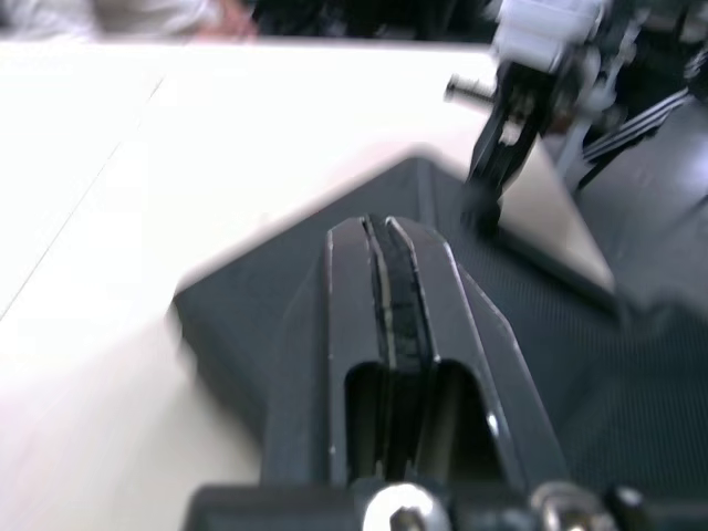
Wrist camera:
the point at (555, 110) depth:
251 mm
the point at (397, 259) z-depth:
70 mm
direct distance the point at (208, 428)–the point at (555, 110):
258 mm
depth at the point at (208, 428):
217 mm
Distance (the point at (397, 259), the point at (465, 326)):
16 mm
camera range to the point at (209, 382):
210 mm
